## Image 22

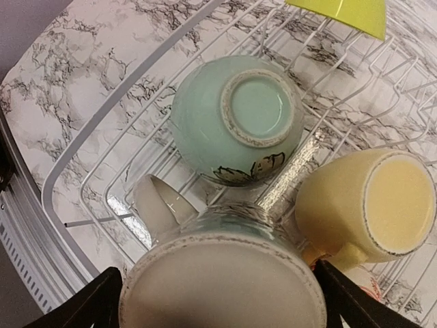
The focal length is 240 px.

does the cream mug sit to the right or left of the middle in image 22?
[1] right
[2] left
[1] right
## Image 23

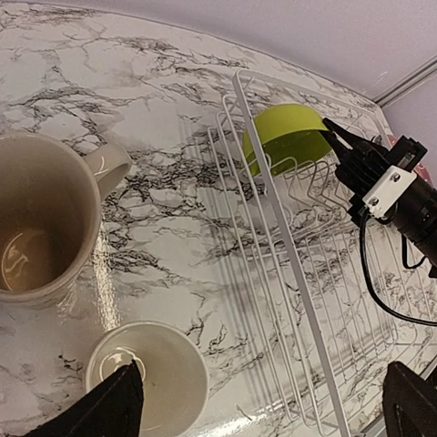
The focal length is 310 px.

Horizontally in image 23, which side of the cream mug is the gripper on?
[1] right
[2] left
[1] right
